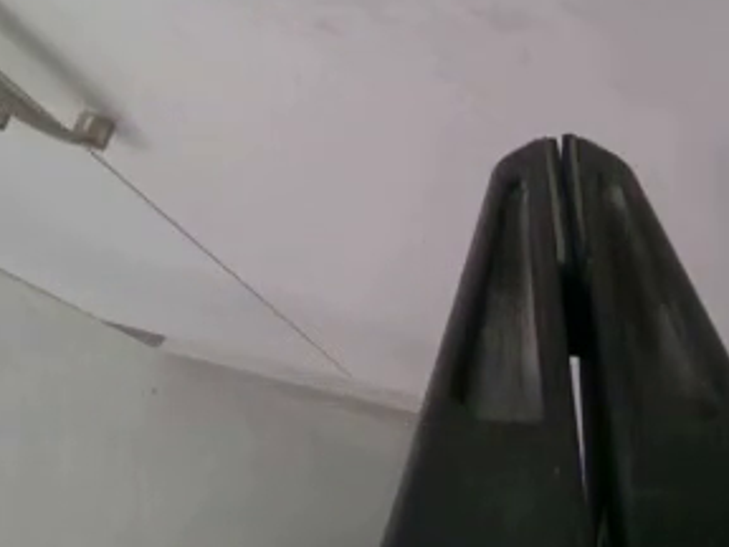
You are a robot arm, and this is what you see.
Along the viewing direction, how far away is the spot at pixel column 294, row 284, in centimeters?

Approximately 50.5 centimeters.

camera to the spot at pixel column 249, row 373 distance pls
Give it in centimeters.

The spot at pixel column 249, row 373 sits about 104.8 centimeters away.

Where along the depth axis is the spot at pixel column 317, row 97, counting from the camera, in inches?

10.2 inches or so.

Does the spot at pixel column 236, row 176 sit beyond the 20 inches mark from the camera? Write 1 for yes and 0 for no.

0

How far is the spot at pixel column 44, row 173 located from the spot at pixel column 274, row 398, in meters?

Estimated: 0.645 meters.

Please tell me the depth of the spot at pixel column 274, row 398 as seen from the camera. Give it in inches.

The spot at pixel column 274, row 398 sits about 40.7 inches away.

